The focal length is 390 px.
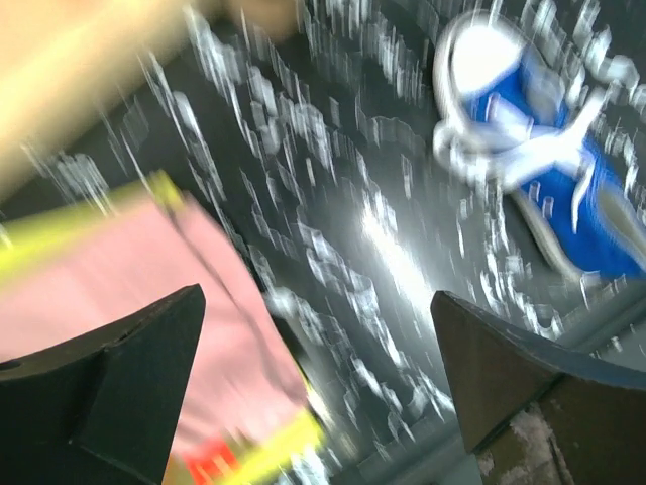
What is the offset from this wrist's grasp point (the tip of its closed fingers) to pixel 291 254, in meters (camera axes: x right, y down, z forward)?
(-0.029, -0.012, 0.216)

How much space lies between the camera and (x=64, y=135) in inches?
13.95

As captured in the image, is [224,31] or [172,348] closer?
[172,348]

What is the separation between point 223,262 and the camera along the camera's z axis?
320 mm

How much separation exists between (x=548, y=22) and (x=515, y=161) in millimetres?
164

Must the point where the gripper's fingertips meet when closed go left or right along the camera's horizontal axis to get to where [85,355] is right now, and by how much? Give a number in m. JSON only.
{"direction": "left", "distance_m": 0.048}

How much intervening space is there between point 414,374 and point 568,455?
1.044ft

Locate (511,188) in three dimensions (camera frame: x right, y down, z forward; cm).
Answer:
(17.1, -5.3, 35.9)

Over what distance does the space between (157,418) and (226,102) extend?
314 mm

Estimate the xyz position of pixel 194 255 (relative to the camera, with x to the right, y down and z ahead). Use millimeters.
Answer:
(-103, 7, 311)

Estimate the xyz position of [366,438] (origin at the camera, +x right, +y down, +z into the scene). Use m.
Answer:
(0.040, 0.180, 0.368)

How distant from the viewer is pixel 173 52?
1.180 ft

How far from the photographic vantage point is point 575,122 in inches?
12.46

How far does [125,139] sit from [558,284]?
0.43 metres

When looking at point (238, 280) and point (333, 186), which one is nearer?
point (238, 280)

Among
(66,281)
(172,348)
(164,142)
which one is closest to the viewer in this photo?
(172,348)

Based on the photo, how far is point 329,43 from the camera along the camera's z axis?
1.206 feet

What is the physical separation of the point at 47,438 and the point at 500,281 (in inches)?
14.81

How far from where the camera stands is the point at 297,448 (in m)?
0.34

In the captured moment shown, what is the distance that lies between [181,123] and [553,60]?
36.2 centimetres

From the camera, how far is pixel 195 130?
36.1 cm

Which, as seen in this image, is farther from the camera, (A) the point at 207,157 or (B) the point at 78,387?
(A) the point at 207,157

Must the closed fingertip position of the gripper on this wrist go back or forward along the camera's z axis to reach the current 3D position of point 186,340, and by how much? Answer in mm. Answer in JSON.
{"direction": "back", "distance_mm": 19}

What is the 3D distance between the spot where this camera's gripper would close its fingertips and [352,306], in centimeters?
22.3

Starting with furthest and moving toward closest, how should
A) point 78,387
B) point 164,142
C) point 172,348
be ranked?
point 164,142 → point 172,348 → point 78,387

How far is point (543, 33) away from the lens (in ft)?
1.24

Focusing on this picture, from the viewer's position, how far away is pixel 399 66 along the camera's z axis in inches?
14.60
